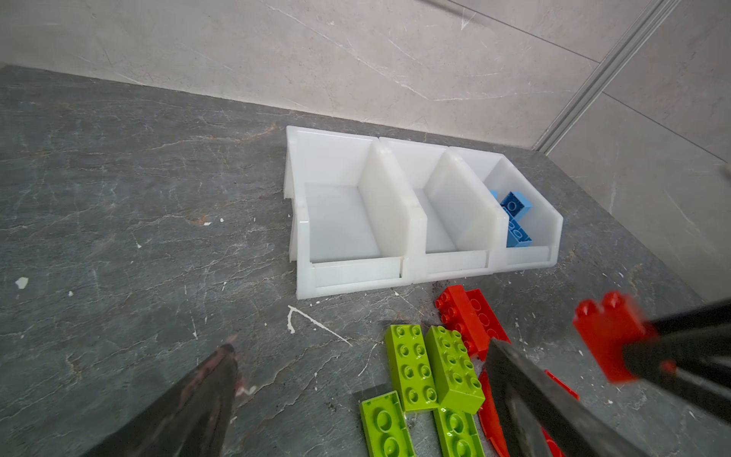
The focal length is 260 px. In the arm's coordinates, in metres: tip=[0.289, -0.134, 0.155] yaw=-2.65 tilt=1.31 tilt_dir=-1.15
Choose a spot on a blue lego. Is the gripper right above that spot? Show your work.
Blue lego: pixel (516, 203)
Where the gripper would land: (310, 442)
Offset right in the image ≈ 0.261 m
Offset up in the image ≈ 0.261 m
Image right, in the arm's axes = (cos(yaw), sin(yaw)) = (cos(-2.65), sin(-2.65)) = (-0.882, -0.472)
Image up, in the arm's axes = (-sin(yaw), cos(yaw)) = (0.472, -0.882)
Move = offset right × image right + offset up × image up = 0.261 × (-0.882, -0.472) + 0.261 × (0.472, -0.882) = (-0.107, -0.353) m
Target = tip + move = (0.289, -0.134) + (-0.107, -0.353) = (0.182, -0.487) m
Distance to move = √((-0.107)² + (-0.353)²) = 0.369 m
Lined up (within 0.02 m)? 0.369 ≥ 0.02, so no
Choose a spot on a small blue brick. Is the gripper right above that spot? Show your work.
Small blue brick: pixel (519, 240)
Where the gripper would land: (310, 442)
Offset right in the image ≈ 0.259 m
Offset up in the image ≈ 0.212 m
Image right, in the arm's axes = (cos(yaw), sin(yaw)) = (cos(-2.65), sin(-2.65)) = (-0.882, -0.472)
Image up, in the arm's axes = (-sin(yaw), cos(yaw)) = (0.472, -0.882)
Move = offset right × image right + offset up × image up = 0.259 × (-0.882, -0.472) + 0.212 × (0.472, -0.882) = (-0.128, -0.309) m
Target = tip + move = (0.289, -0.134) + (-0.128, -0.309) = (0.161, -0.443) m
Distance to move = √((-0.128)² + (-0.309)²) = 0.334 m
Lined up (within 0.02 m)? 0.334 ≥ 0.02, so no
